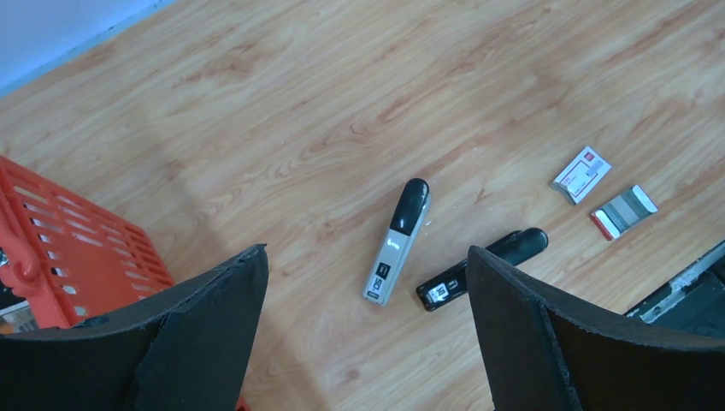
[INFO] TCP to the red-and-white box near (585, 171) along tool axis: 23.9cm
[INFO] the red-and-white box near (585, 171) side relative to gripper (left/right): Right
